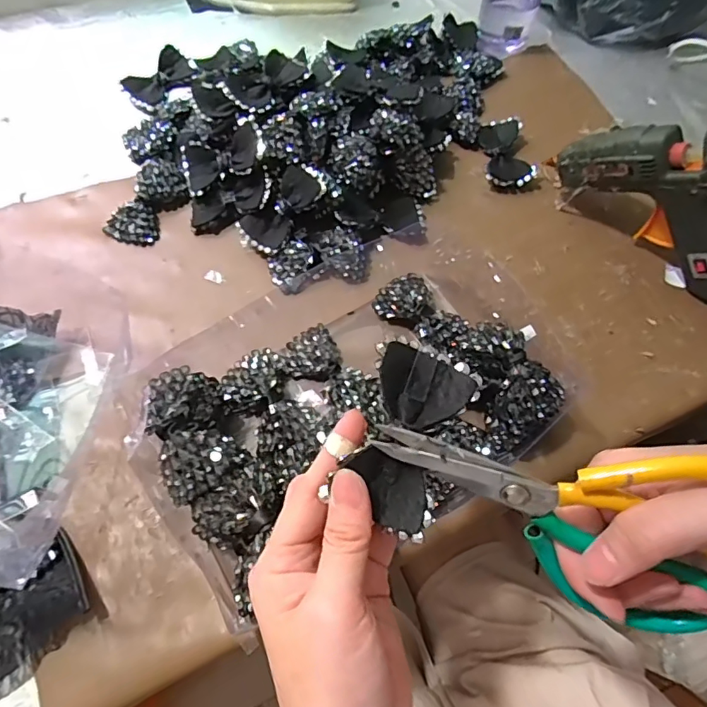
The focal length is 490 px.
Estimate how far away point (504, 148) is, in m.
0.529
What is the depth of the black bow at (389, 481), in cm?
23.9
